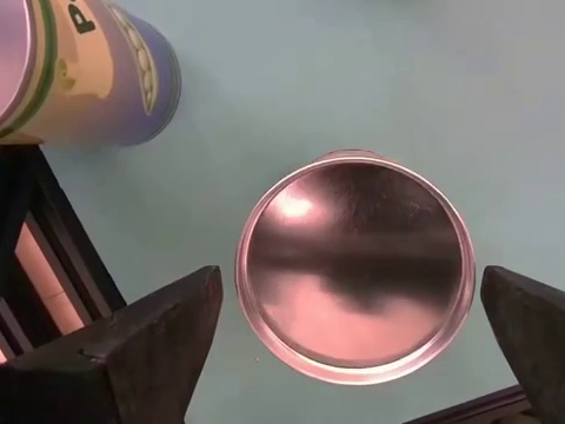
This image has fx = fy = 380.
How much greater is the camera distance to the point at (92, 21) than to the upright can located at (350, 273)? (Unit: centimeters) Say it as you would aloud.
two centimetres
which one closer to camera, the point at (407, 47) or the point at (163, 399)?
the point at (163, 399)
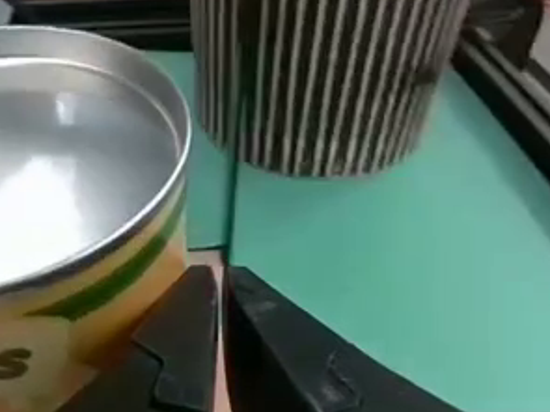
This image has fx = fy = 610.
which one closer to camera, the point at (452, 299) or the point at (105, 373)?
the point at (105, 373)
